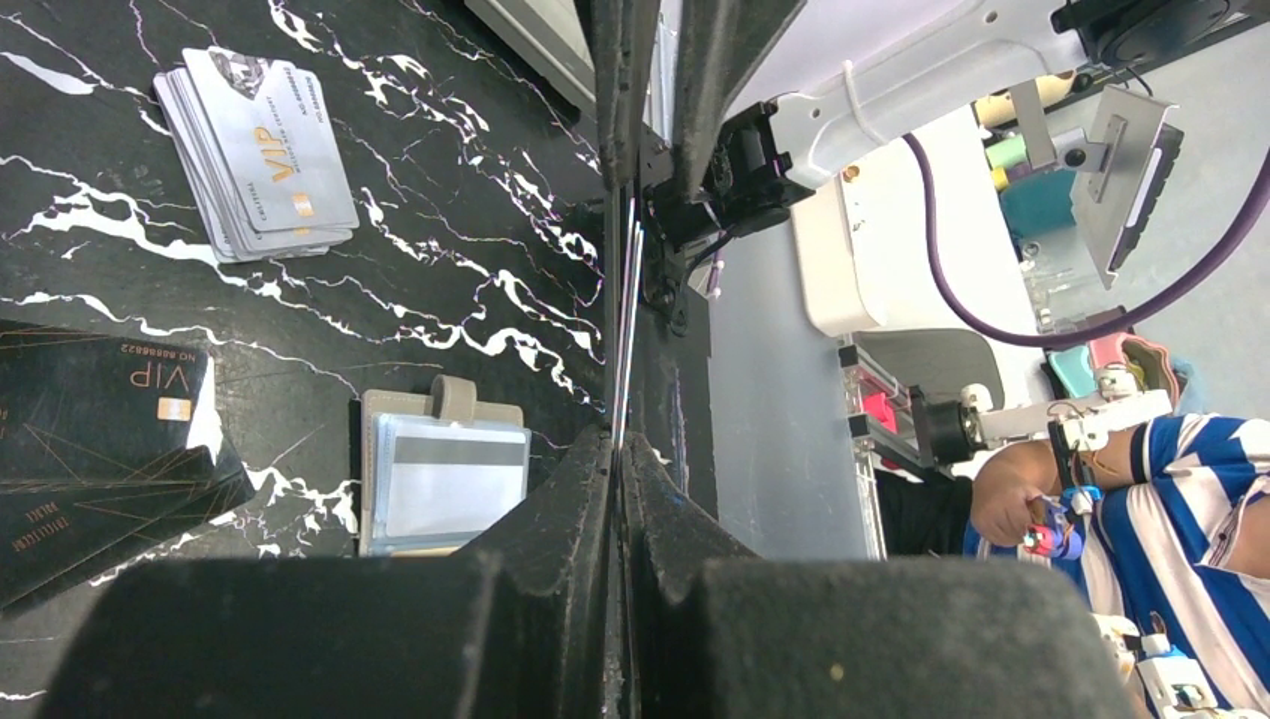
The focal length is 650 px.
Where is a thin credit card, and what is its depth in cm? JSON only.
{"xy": [288, 180], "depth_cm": 30.6}
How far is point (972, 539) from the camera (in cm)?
111.0
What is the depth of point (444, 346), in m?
0.375
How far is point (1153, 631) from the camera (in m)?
0.860
